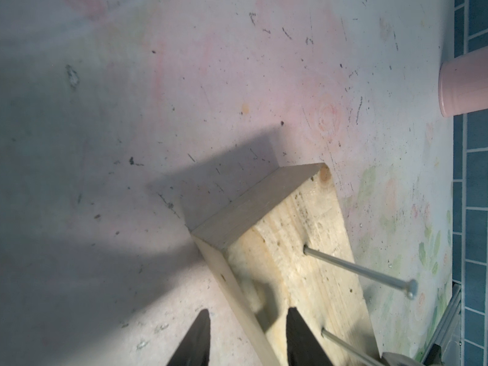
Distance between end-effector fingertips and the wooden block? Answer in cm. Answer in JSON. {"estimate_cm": 3.3}
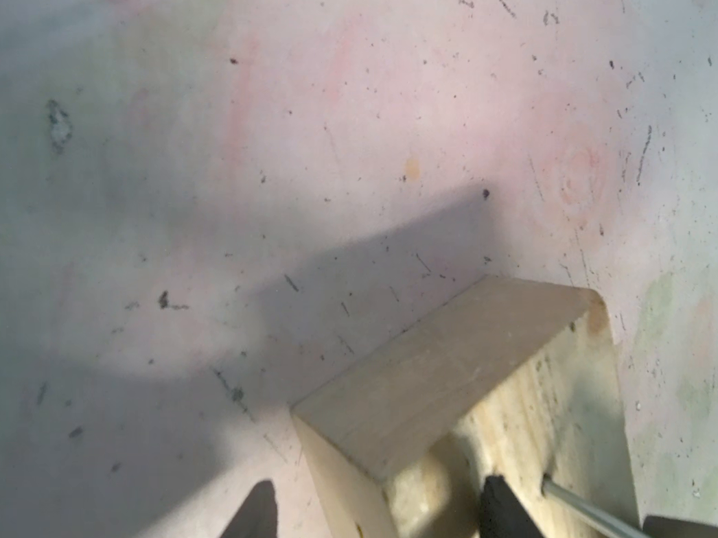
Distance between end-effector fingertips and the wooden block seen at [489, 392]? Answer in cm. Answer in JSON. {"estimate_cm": 3.0}
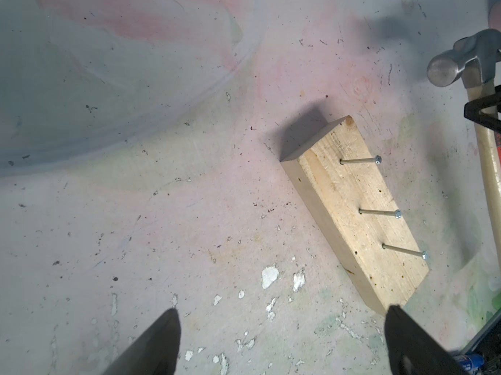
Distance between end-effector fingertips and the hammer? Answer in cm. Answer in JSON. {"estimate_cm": 26.9}
